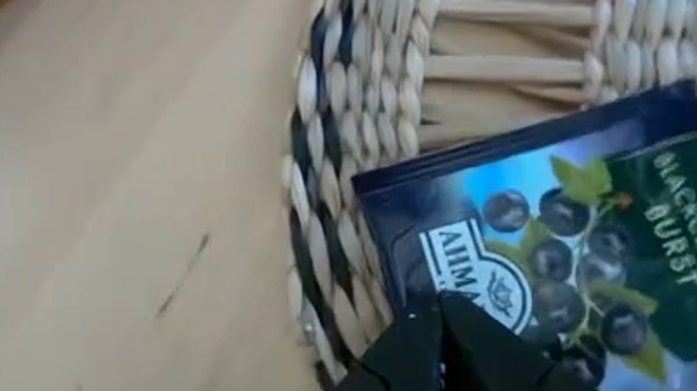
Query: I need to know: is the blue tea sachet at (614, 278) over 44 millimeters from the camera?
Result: Yes
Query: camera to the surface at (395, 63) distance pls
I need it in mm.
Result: About 128 millimeters
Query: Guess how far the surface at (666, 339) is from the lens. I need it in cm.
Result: About 9.9 centimeters
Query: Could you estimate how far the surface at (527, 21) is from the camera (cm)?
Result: About 13.3 centimeters
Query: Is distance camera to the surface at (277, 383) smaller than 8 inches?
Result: Yes
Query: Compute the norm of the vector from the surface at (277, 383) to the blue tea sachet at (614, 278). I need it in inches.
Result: About 2.7 inches
